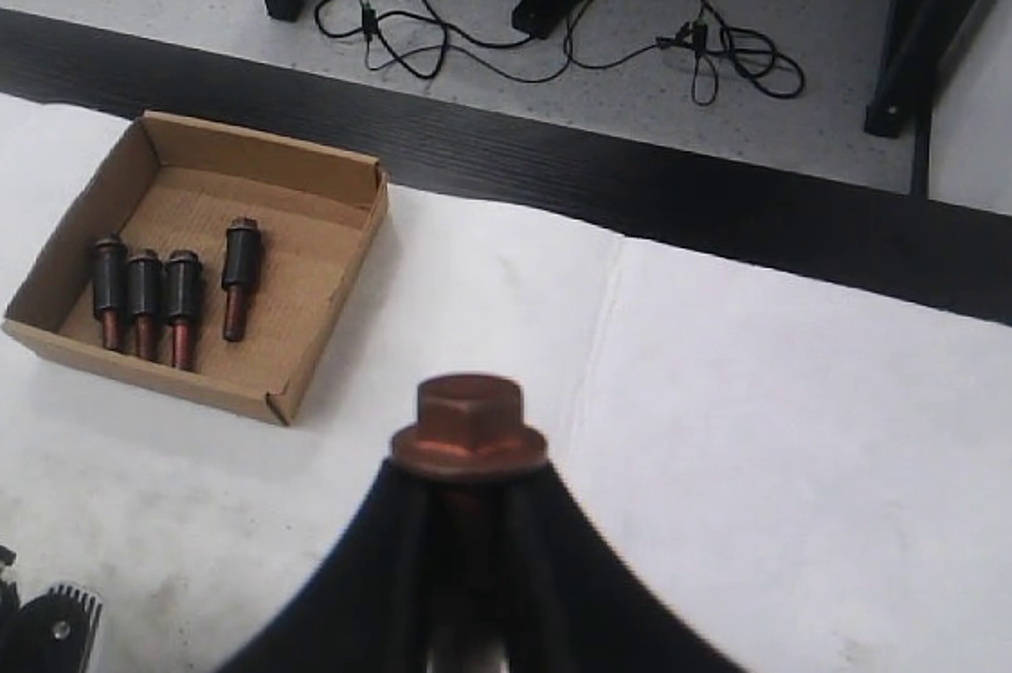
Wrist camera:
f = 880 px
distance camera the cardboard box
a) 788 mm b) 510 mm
b)
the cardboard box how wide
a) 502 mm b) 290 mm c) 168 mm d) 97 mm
c)
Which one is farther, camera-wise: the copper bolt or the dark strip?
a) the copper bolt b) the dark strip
b)
